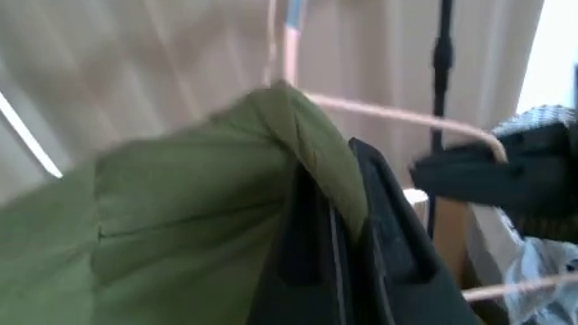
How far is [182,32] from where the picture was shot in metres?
0.776

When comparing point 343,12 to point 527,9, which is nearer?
point 343,12

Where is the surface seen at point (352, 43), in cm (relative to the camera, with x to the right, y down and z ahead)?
(14.6, -27.5, 96.6)

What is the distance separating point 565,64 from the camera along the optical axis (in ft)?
4.227

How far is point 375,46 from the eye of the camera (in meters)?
1.007

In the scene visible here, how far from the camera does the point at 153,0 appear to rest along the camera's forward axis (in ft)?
2.379

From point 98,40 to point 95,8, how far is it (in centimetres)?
5.1

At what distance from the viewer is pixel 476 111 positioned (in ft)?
4.516

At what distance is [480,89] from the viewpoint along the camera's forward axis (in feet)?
4.345

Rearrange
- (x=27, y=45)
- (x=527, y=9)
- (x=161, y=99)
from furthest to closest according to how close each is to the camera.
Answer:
(x=527, y=9)
(x=161, y=99)
(x=27, y=45)

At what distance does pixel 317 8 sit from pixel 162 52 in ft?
1.064

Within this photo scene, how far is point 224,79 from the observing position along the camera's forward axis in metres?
0.851

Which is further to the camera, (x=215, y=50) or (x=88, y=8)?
(x=215, y=50)

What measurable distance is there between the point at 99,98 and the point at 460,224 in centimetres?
111.9

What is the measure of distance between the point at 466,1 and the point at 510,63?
0.370m

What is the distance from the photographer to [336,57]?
0.961m

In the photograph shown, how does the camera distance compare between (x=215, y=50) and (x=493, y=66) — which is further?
(x=493, y=66)

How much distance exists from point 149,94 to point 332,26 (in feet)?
1.346

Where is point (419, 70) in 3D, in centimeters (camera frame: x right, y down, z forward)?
(35.3, -25.1, 112.6)

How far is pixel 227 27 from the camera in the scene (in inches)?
31.36

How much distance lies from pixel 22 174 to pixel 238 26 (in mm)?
468

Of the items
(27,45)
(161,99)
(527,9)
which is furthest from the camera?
(527,9)

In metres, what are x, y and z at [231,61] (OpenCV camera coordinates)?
(-0.112, -0.199, 0.832)
